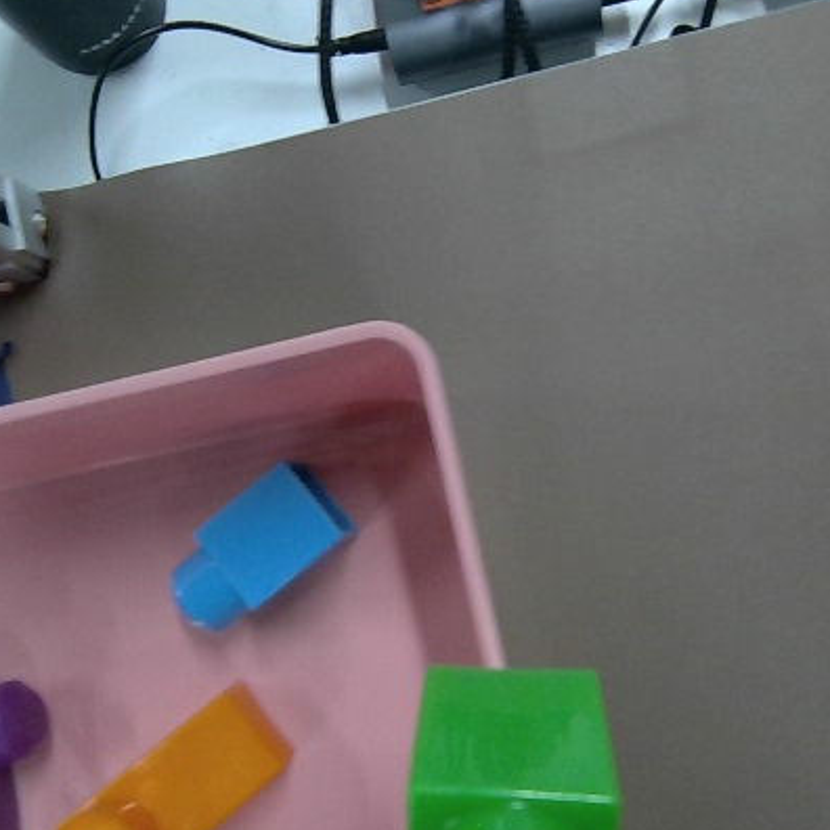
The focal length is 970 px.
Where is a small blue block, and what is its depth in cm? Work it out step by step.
Position in the image: (286, 520)
Edge pixels: (220, 510), (282, 586)
Apparent size = √((282 - 220)² + (586 - 510)²) = 98 px
Physical size ≈ 3.1 cm
Depth = focal length · physical size / apparent size = 970 · 3.1 / 98 = 30.7 cm
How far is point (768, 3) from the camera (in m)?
0.438
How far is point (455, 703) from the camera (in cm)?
16.1
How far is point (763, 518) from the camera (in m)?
0.322
